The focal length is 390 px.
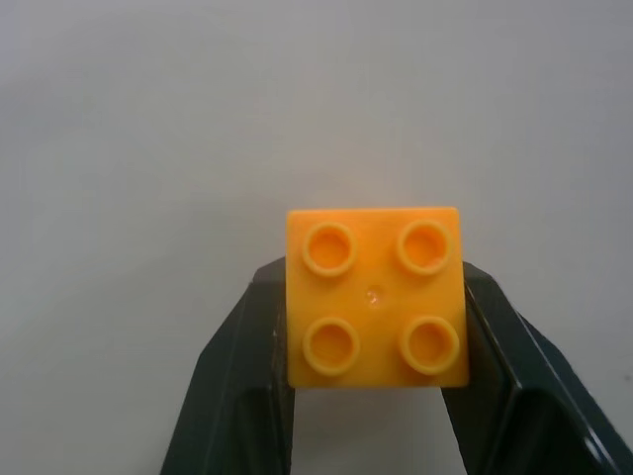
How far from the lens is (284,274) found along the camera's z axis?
82 mm

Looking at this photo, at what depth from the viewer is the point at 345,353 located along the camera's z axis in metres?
0.070

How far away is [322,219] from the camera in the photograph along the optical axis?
0.075m

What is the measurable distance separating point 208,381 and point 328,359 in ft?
0.070

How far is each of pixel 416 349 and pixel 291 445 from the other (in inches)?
1.26

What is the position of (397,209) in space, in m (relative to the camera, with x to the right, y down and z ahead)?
(0.015, -0.006, 0.075)

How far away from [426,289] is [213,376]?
0.132 feet

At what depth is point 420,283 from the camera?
7.2 centimetres

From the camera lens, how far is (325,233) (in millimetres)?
73

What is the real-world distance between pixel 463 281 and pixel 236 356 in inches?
1.70

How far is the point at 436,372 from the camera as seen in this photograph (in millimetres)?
67

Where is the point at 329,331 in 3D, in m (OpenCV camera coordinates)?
(0.002, 0.017, 0.071)

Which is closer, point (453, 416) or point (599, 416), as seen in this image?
point (599, 416)

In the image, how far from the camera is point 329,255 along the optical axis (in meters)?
0.074

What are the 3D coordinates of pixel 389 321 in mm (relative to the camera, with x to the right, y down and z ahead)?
(13, 15, 72)

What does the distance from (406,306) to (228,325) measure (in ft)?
0.107

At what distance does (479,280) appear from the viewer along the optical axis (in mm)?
78

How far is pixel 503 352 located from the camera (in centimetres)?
6.2
